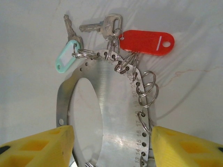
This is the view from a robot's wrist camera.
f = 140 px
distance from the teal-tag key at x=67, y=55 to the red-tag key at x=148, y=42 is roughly 0.10 metres
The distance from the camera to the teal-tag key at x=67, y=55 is 0.17 metres.
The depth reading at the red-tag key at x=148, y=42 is 0.12 metres.
